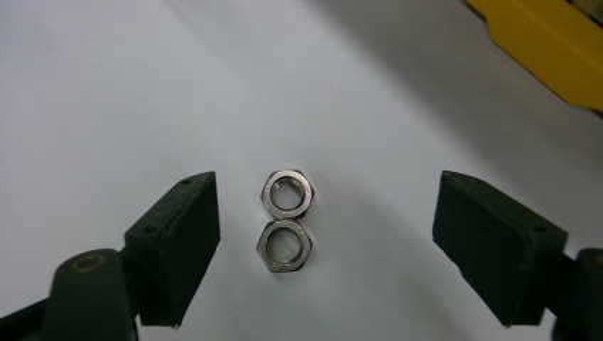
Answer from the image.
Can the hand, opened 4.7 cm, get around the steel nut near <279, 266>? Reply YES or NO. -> YES.
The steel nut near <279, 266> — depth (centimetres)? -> Roughly 12 cm.
